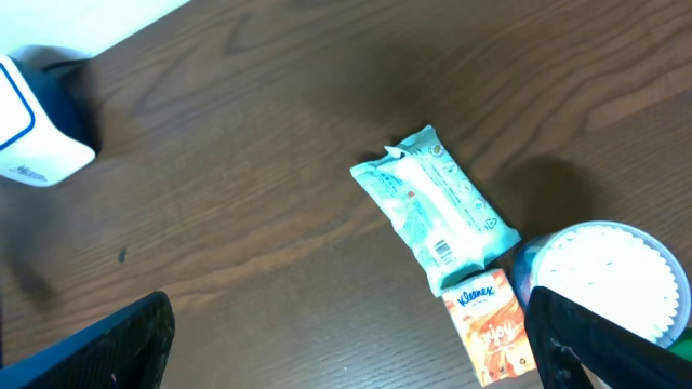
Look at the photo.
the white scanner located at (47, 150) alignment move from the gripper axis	left by 0.326 metres, then down by 0.045 metres
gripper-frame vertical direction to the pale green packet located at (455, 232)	down
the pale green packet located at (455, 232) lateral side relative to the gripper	right
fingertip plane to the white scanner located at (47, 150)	0.291 metres
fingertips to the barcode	0.217 metres
